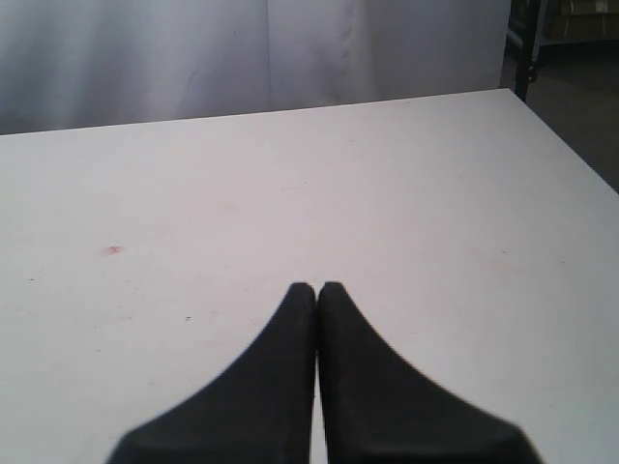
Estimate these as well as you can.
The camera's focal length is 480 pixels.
What's the camera's distance to pixel column 268, row 49 in millimetres?
Answer:
I'd say 691 mm.
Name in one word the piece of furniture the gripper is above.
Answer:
table
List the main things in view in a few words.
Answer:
pale tabletop, dark gripper, grey panel behind
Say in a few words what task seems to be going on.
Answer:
none apparent; gripper over empty surface
Give me the range from the camera to pixel column 376, row 356. I need it in millimetres.
Answer:
Its depth is about 81 mm.
Tell me the distance from the camera to the bare table near column 406, row 192. I need it in millimetres.
Answer:
I'd estimate 480 mm.
